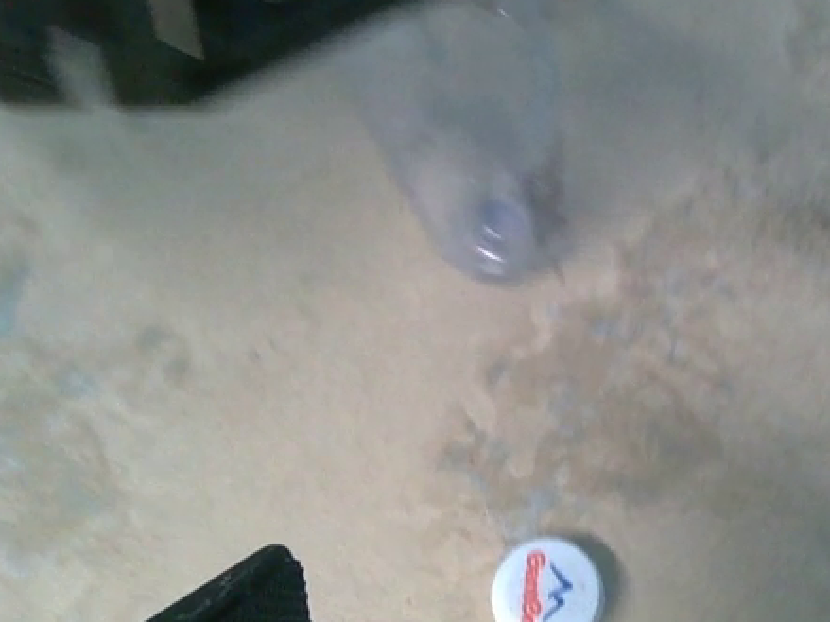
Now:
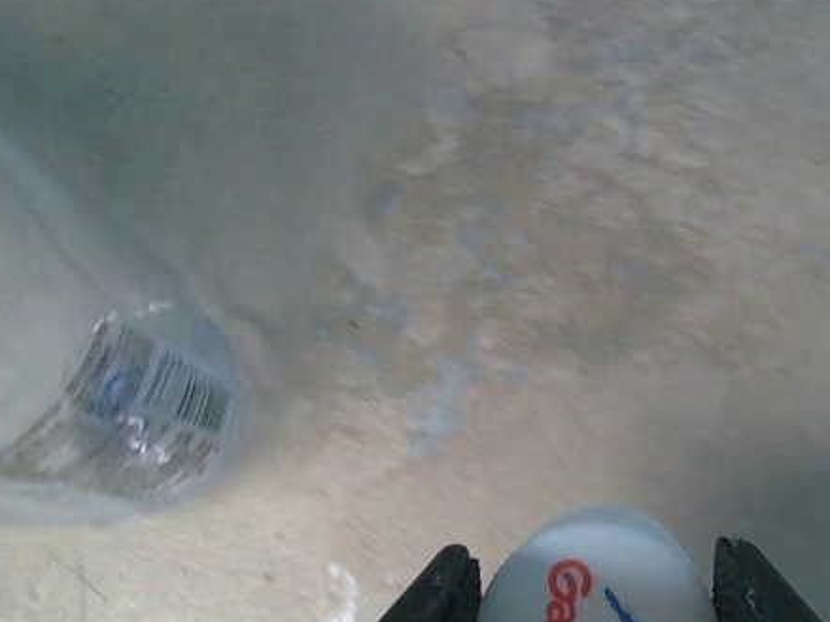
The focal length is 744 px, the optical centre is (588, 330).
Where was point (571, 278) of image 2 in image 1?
[623, 442]
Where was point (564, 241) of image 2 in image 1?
[620, 415]
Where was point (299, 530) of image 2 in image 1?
[423, 599]
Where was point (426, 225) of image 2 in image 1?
[526, 394]
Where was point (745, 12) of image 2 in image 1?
[757, 265]
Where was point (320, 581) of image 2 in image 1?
out of view
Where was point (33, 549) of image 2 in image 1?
hidden
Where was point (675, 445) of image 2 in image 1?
[685, 566]
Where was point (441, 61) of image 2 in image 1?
[545, 278]
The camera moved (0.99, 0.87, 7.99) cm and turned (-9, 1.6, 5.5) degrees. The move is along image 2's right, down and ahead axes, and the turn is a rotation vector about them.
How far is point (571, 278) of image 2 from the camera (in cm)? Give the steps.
In image 1: (623, 442)
Lens distortion: small
With the camera's turn undone = (623, 442) rotated by (9, -1.6, -5.5) degrees = (607, 322)
Parallax in y = 322 - 278 = 44 px
Pixels from centre = 322 - 330 = -8 px
Depth = (focal length * move down - pixels from centre * move ahead) / parallax = (744 * 0.87 - (-8) * 7.99) / 44 = (647.28 - (-63.92)) / 44 = 711.2 / 44 = 16.2 cm
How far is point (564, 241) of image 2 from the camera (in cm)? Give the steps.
In image 1: (620, 415)
Lens distortion: small
With the camera's turn undone = (620, 415) rotated by (9, -1.6, -5.5) degrees = (601, 295)
Parallax in y = 295 - 241 = 54 px
Pixels from centre = 295 - 330 = -35 px
Depth = (focal length * move down - pixels from centre * move ahead) / parallax = (744 * 0.87 - (-35) * 7.99) / 54 = (647.28 - (-279.65)) / 54 = 926.93 / 54 = 17.2 cm
